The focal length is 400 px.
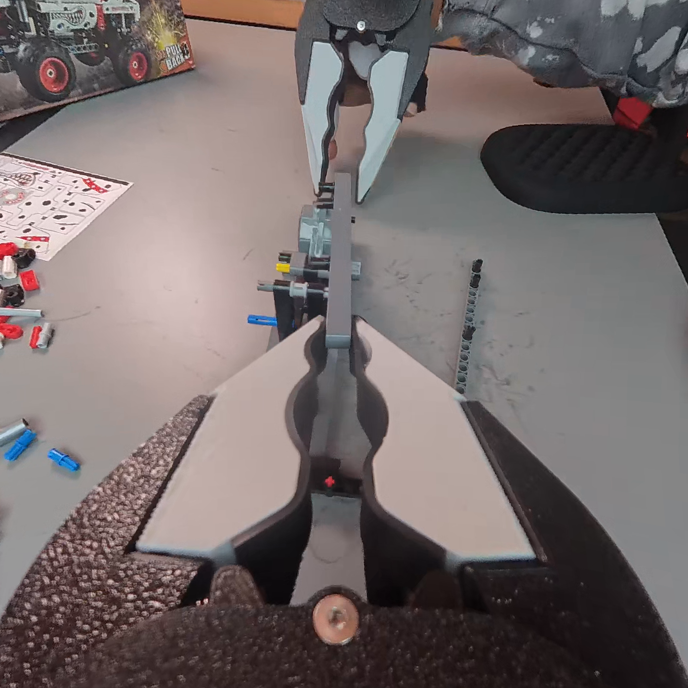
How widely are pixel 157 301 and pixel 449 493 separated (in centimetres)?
24.4

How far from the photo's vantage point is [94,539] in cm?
6.3

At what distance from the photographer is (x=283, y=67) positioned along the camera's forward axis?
519mm

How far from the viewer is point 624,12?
1.100 ft

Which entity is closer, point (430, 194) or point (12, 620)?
point (12, 620)

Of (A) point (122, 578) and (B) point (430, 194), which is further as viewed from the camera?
(B) point (430, 194)

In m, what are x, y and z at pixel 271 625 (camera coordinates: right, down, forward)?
(-0.009, 0.036, 0.049)

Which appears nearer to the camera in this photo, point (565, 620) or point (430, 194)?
point (565, 620)

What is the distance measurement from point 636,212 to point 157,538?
1.410 feet

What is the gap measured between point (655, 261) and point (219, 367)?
334mm

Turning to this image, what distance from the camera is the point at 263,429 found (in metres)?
0.086

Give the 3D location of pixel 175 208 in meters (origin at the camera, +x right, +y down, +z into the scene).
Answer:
(-0.138, -0.108, 0.326)

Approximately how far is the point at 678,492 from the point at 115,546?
0.826ft

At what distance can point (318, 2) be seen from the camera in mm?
292

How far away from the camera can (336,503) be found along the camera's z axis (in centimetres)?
18.7

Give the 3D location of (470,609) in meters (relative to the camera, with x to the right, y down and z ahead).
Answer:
(0.019, 0.041, 0.060)

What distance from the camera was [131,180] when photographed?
0.348 m

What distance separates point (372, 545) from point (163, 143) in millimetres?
427

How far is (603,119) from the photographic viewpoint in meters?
0.468

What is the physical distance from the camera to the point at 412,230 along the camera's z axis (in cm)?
32.5

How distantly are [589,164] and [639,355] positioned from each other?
0.650 ft
